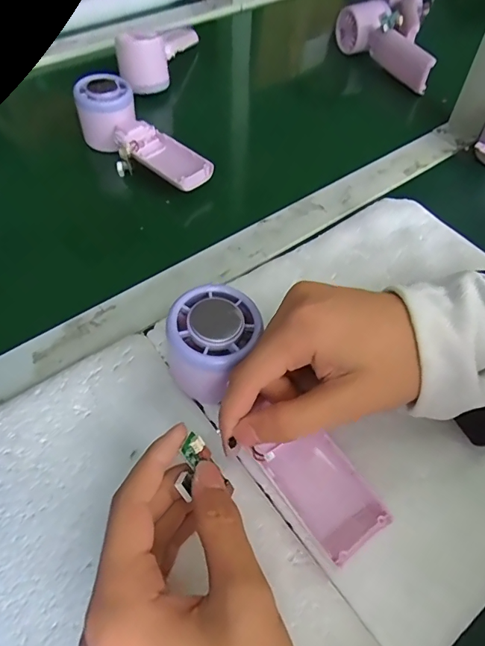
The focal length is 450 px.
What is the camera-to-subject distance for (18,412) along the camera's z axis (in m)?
0.280

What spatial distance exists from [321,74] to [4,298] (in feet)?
2.257

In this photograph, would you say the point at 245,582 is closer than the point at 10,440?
Yes

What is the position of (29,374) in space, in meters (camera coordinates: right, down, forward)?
(-0.147, 0.035, 0.310)

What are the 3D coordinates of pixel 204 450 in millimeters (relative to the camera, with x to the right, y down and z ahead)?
(-19, 64, 226)

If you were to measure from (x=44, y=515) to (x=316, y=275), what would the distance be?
0.815ft

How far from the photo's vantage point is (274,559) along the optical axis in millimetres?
235

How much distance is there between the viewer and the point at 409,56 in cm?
53.5

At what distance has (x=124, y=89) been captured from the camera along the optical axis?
44.5 centimetres

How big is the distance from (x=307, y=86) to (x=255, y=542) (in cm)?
85.0

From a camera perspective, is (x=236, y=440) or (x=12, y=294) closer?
(x=236, y=440)

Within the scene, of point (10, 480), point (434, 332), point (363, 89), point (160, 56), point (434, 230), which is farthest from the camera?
point (363, 89)

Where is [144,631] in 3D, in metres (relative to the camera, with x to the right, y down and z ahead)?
(-0.033, 0.105, 0.154)

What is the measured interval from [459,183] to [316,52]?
511 millimetres

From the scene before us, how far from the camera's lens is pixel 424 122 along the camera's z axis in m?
0.569

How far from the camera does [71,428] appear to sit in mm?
274

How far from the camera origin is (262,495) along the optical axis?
26.0 centimetres

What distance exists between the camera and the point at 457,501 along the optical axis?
26.2cm

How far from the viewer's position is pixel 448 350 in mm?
224

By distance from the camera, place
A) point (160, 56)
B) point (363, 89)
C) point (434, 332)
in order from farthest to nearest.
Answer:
point (363, 89)
point (160, 56)
point (434, 332)

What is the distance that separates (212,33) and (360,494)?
2.395ft

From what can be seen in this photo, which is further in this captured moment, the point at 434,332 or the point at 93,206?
the point at 93,206

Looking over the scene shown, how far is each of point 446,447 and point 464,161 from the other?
337 millimetres
